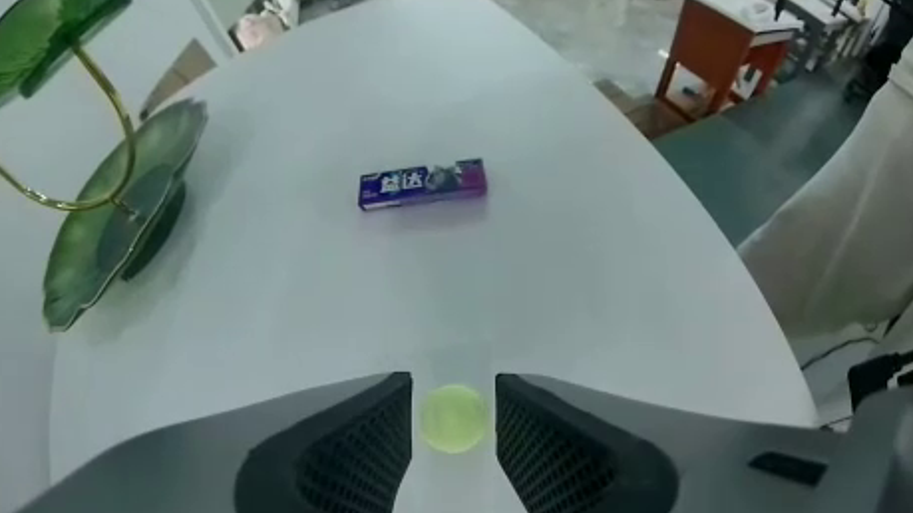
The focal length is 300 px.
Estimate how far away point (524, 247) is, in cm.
15.5
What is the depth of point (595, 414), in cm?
6.8
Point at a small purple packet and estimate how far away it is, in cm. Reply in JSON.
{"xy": [418, 185], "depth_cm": 16.9}
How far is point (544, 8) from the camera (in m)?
2.542
